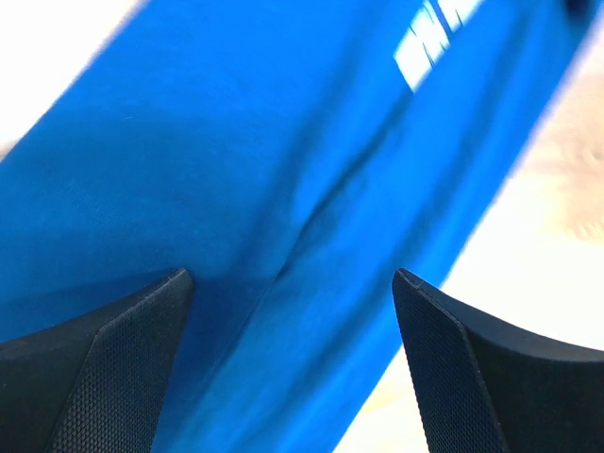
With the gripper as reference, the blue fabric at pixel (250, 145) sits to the left.
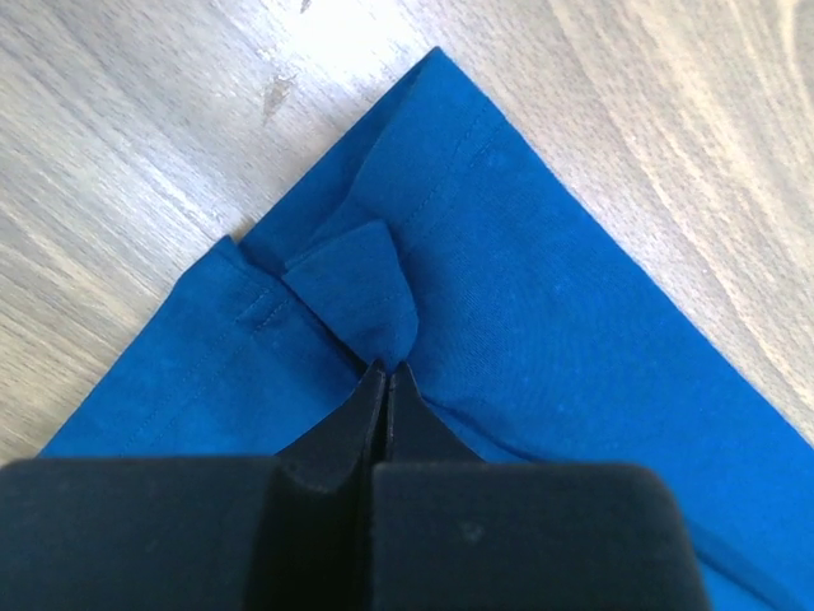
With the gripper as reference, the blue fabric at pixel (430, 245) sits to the right.
